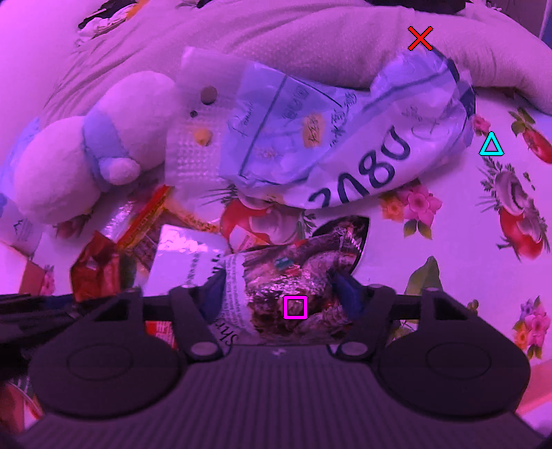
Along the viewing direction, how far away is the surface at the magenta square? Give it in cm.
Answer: 12.0 cm
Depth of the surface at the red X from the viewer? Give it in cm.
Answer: 23.1 cm
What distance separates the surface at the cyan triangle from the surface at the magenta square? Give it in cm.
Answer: 29.8 cm
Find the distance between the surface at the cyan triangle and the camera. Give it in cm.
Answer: 22.1 cm
